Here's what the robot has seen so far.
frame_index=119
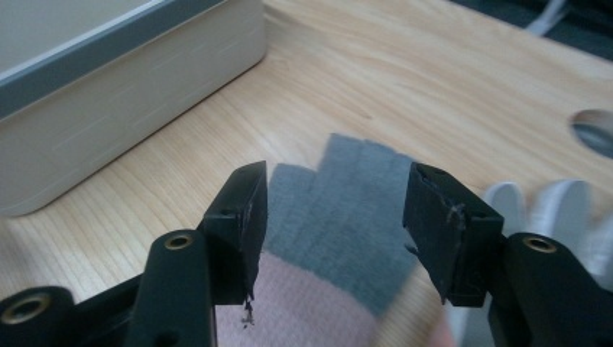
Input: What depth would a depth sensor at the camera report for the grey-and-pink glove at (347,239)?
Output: 18.5 centimetres.
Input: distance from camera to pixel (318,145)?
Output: 23.8 centimetres.
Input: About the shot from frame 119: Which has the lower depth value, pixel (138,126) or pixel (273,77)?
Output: Pixel (138,126).
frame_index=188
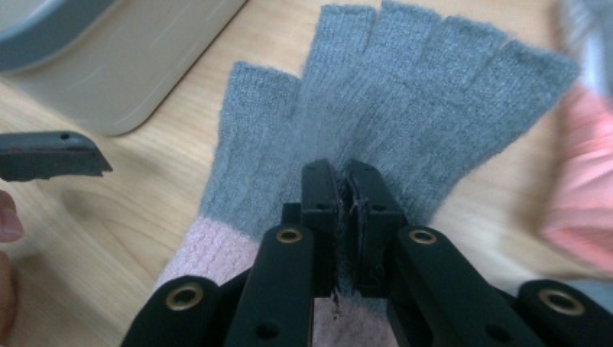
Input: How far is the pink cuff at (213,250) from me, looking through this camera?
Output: 11.4 centimetres.
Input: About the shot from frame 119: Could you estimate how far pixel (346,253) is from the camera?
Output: 17.9 centimetres.
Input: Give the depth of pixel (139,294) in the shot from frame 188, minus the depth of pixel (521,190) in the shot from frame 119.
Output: -4.1 centimetres.
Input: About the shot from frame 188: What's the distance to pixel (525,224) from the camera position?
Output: 16.2 centimetres.
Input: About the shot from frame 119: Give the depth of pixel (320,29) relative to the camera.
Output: 31.7 centimetres.
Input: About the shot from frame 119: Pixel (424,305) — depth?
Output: 17.4 centimetres.
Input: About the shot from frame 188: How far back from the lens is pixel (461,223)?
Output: 16.6 centimetres.
